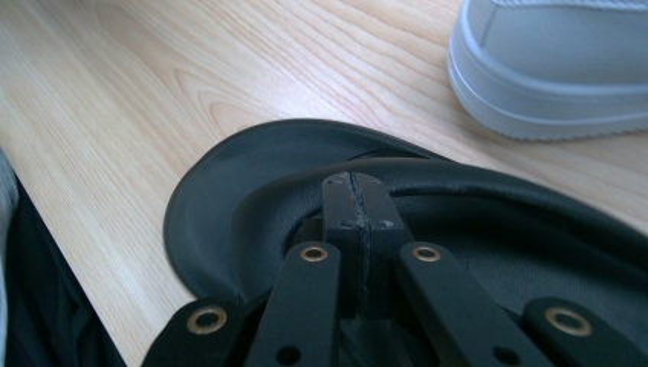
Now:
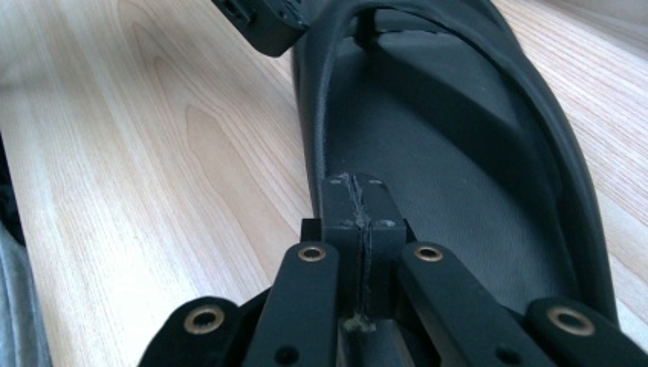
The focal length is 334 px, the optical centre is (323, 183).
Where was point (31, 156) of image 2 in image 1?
out of view
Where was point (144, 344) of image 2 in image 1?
[80, 141]
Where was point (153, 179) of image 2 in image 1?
[76, 51]
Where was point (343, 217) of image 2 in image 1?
on the gripper
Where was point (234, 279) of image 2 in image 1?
[139, 87]
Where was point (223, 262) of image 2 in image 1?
[131, 81]
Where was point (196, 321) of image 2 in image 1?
on the gripper
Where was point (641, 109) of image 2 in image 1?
out of view
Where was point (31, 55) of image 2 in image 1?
out of view
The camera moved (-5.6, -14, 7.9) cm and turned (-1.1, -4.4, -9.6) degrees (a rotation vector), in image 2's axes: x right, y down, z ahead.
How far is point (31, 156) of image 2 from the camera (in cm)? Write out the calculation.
Same point in image 1: out of view, so can't triangulate
Depth: about 22.9 cm
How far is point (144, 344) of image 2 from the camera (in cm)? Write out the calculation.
Same point in image 1: (80, 141)
Lens distortion: small
Without the rotation = (80, 141) rotated by (1.1, 4.4, 9.6) degrees = (127, 101)
Shift in y = 101 - 344 = -243 px
Pixels from centre = 101 - 183 = -82 px
Depth = (focal length * move down - pixels from centre * move ahead) / shift = (334 * (-14) - (-82) * 7.9) / (-243) = (-4676 - (-647.8)) / (-243) = -4028.2 / (-243) = 16.6 cm
